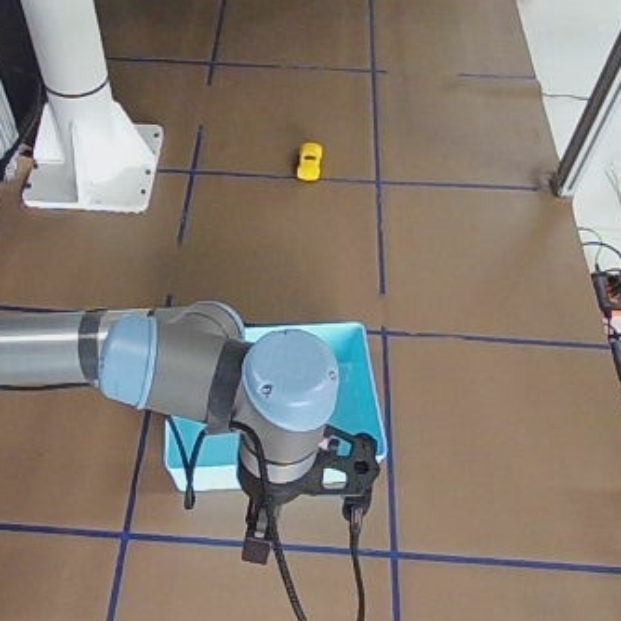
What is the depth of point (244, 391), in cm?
54.1
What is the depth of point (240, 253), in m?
1.348
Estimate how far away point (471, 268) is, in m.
1.329
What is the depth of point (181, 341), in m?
0.555
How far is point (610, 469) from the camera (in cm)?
108.5
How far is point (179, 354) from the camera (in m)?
0.549
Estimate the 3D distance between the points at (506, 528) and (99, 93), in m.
1.044
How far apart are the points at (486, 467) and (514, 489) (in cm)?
5.2
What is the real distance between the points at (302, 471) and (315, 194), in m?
0.923
